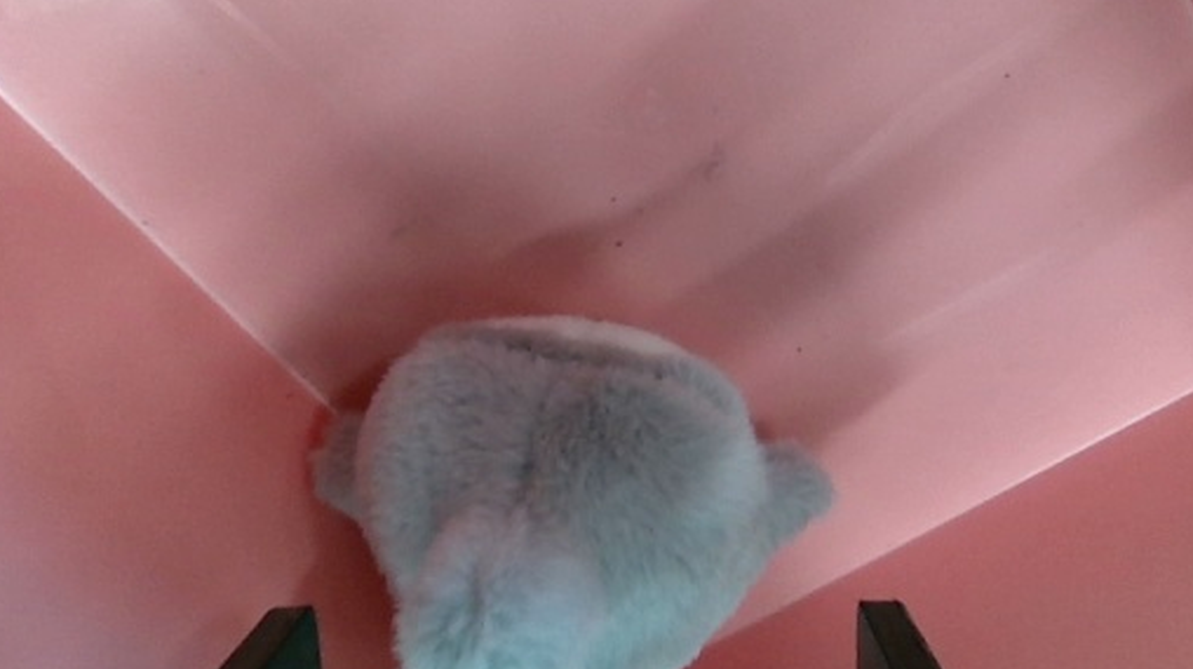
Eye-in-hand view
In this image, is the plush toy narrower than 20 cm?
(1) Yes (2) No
(1)
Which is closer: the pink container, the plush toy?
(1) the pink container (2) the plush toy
(2)
